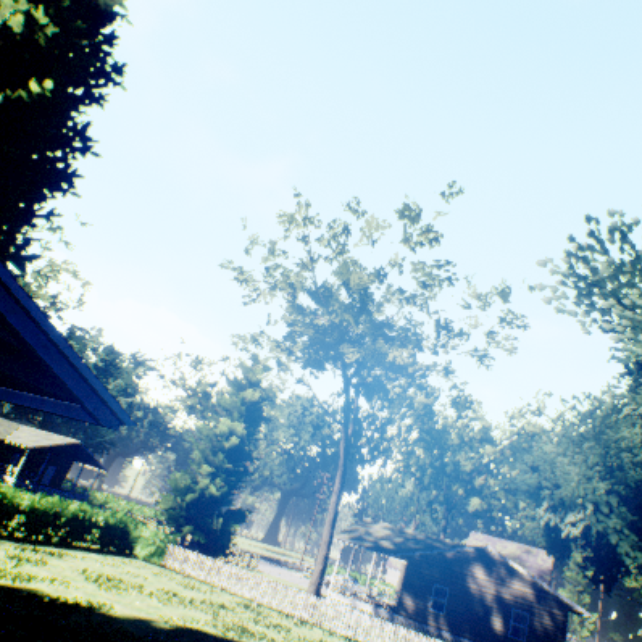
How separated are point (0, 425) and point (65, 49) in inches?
2255

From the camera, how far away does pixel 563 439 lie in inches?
1521

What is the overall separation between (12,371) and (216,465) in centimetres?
3613

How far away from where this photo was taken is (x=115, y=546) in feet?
105

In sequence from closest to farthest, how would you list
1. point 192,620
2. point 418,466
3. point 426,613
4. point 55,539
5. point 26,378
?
point 26,378 → point 192,620 → point 55,539 → point 426,613 → point 418,466

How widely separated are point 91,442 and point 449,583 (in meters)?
63.7

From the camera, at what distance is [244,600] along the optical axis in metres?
27.7

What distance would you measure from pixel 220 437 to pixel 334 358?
1312 centimetres

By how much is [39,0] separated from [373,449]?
28316 mm

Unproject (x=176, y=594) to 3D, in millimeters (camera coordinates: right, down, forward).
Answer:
(-6422, 12435, 23418)

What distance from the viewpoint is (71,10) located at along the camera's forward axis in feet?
59.8

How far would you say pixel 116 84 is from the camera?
18665mm

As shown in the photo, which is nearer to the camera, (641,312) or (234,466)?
(641,312)

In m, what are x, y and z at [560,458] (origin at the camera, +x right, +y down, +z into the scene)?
(17.72, 10.24, 36.46)

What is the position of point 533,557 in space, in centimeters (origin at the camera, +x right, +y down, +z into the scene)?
(2896, 3223, 6707)

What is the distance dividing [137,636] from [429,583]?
23233mm

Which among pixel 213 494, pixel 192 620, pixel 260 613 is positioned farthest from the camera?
pixel 213 494

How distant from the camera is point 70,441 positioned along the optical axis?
6107 centimetres

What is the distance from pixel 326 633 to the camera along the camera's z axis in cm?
2491

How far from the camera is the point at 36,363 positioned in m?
4.92

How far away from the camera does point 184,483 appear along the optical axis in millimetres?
38041

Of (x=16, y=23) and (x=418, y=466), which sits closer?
(x=16, y=23)

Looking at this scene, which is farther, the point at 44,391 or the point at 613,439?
the point at 613,439
